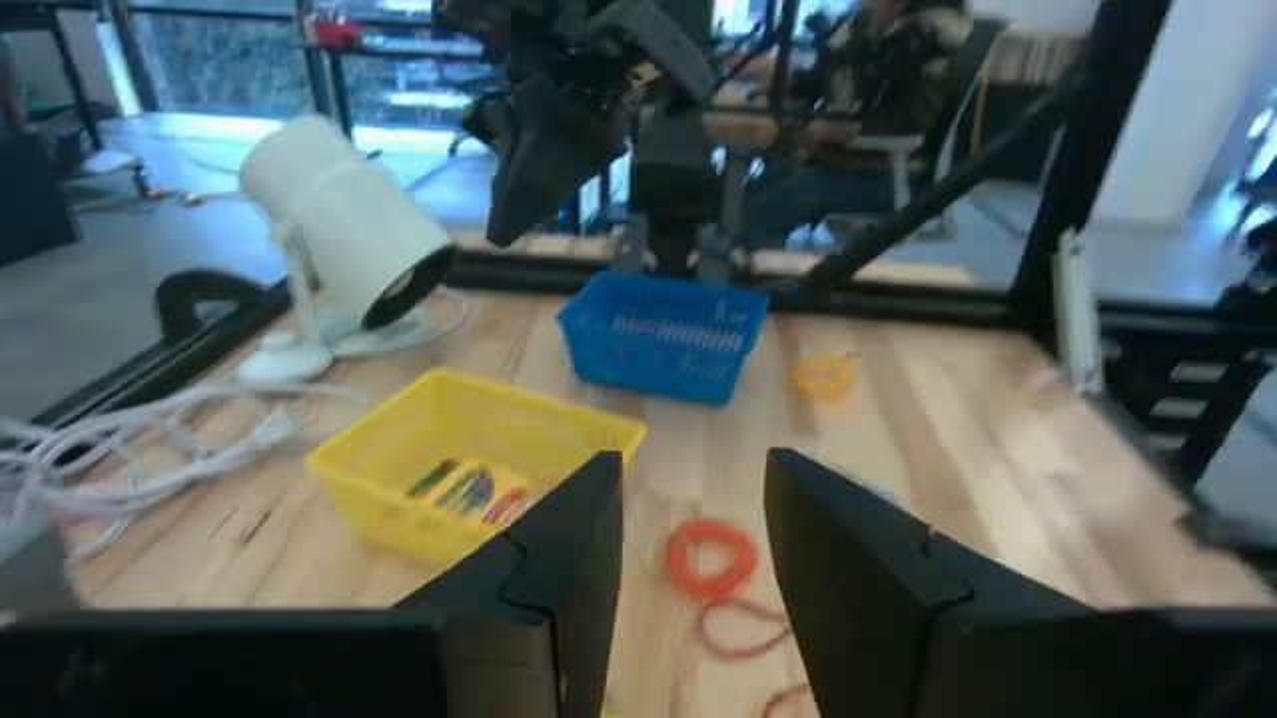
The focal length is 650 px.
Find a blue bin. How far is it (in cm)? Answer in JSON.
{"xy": [631, 338], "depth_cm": 48.6}
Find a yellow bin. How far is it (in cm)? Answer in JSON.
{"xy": [467, 419], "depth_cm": 41.9}
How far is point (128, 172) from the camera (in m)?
3.651
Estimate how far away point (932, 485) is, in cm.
42.9
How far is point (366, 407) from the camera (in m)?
0.474
